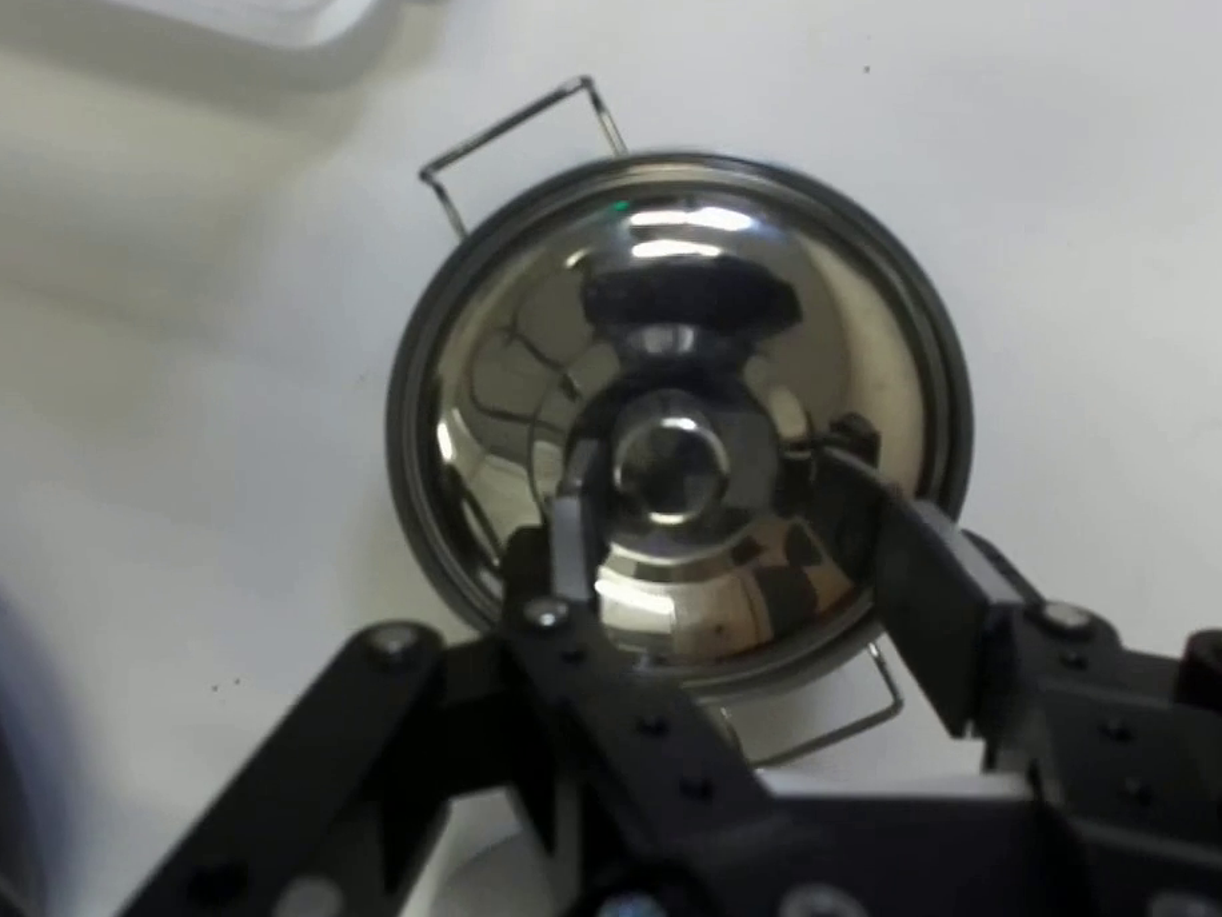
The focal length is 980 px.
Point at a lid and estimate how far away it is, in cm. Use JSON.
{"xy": [682, 313], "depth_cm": 17.7}
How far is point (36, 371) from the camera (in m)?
0.22
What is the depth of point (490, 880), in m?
0.23
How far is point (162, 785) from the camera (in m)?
0.24
